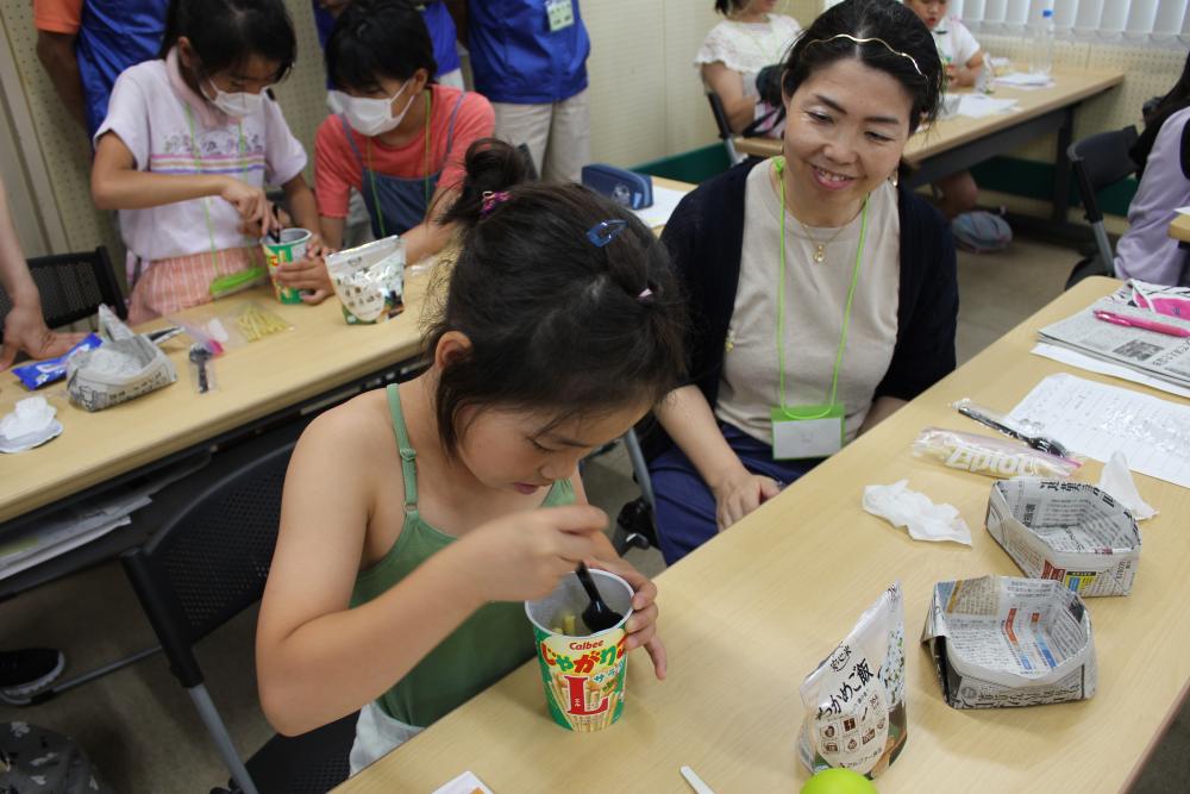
> Do you think the folded newspaper located at x=1010, y=643 or the green lanyard located at x=782, y=298 is closer to the camera?
folded newspaper
> Edge to edge, how wide is the paper cup located at x=582, y=655 (metres)?
0.08
> ok so the paper cup located at x=582, y=655 and the white tissue located at x=916, y=513, which one is further away from the camera in this shot
white tissue
> Determine whether the folded newspaper located at x=1010, y=643 is narrower than 0.079 m. (Y/N)
N
> I need the actual distance from the white tissue located at x=916, y=513 to the paper cup located at x=582, y=655, not the on-screen one. Use metres.
0.48
